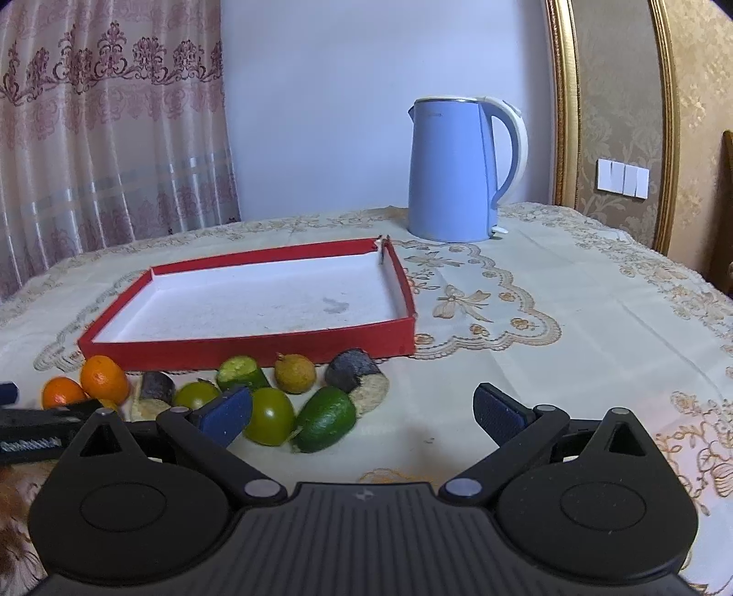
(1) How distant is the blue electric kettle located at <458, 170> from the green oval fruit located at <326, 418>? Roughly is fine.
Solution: ~42 cm.
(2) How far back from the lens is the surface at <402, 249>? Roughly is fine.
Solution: ~49 cm.
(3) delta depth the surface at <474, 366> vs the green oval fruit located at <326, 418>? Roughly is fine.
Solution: ~7 cm.
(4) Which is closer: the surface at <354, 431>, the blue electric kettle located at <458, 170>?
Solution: The surface at <354, 431>.
